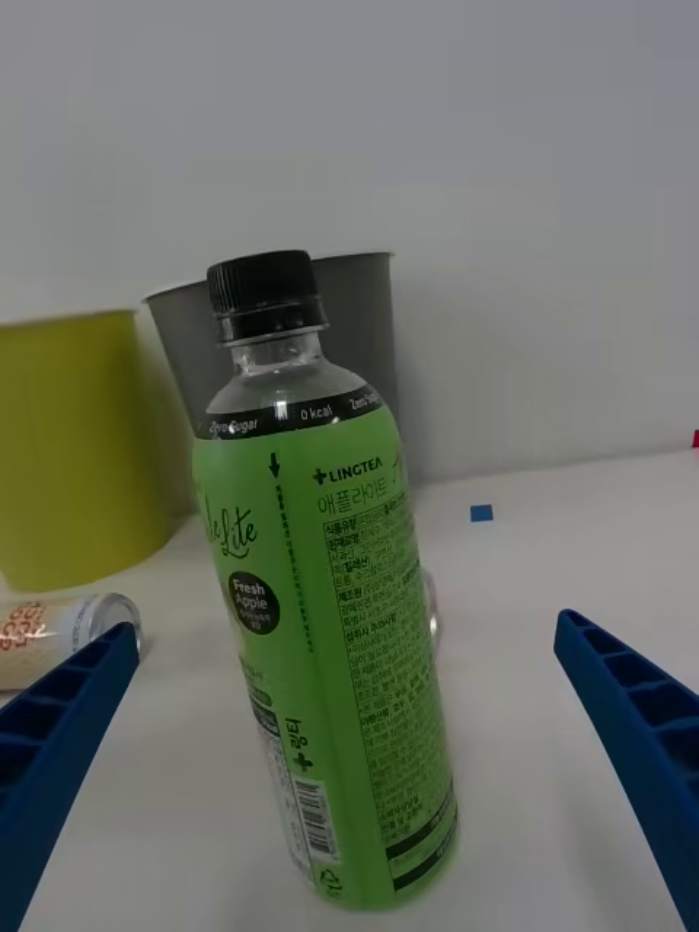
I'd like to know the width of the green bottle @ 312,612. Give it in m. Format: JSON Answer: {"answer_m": 0.059}
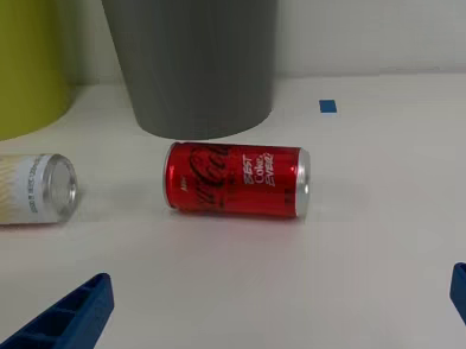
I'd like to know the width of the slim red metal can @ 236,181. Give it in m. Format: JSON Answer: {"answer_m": 0.053}
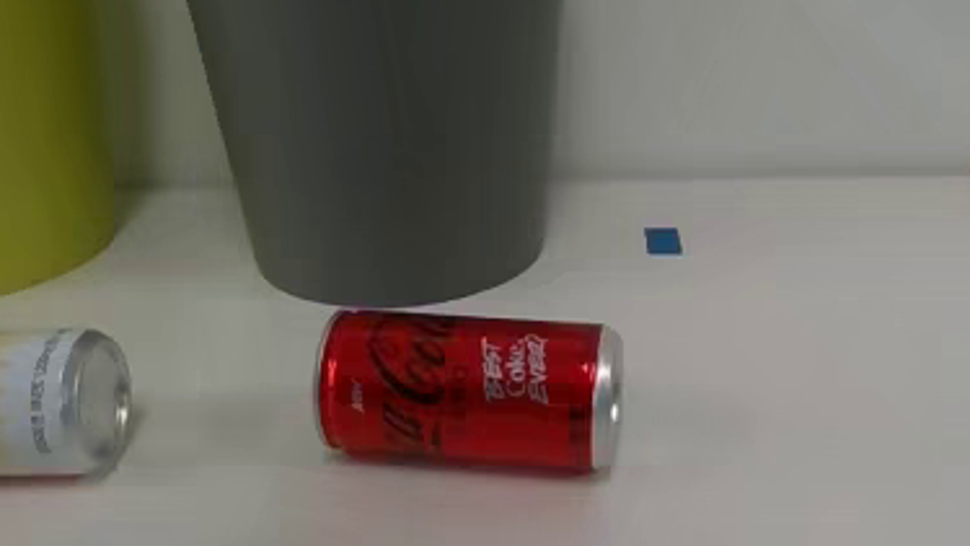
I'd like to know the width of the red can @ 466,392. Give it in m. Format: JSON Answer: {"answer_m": 0.053}
